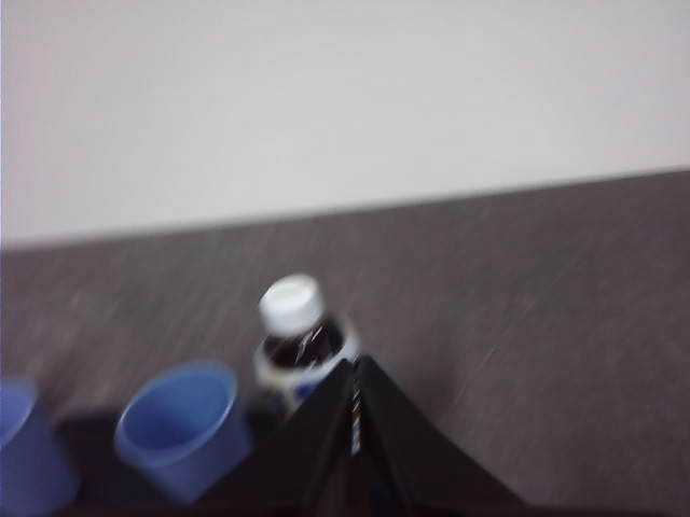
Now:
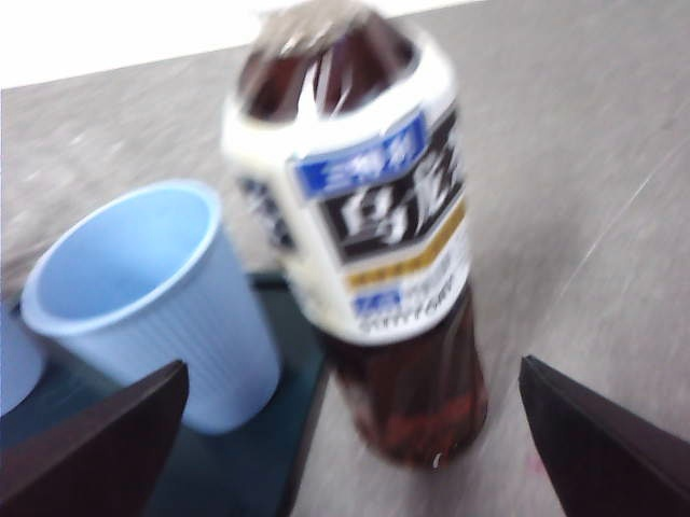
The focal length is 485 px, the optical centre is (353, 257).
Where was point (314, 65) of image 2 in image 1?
[301, 346]
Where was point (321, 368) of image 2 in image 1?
hidden
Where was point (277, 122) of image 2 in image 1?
[285, 369]
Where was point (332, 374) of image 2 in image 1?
hidden
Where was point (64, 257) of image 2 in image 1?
[129, 418]
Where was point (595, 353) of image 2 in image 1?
hidden
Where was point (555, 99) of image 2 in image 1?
[442, 283]
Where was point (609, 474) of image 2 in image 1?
on the gripper
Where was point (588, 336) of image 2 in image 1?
hidden
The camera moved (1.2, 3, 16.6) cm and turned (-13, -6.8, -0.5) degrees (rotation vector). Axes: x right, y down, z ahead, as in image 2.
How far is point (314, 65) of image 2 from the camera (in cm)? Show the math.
Match in image 1: (301, 346)
Lens distortion: small
With the camera's turn undone = (301, 346) rotated by (13, 6.8, 0.5) degrees = (359, 234)
Shift in y = 234 - 65 = 169 px
Pixels from centre = 234 - 257 = -23 px
Depth = (focal length * move down - pixels from centre * move ahead) / shift = (485 * 3 - (-23) * 16.6) / 169 = (1455 - (-381.8)) / 169 = 1836.8 / 169 = 10.9 cm
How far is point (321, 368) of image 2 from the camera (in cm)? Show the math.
Match in image 1: hidden, so can't triangulate
Estimated depth: about 26.4 cm
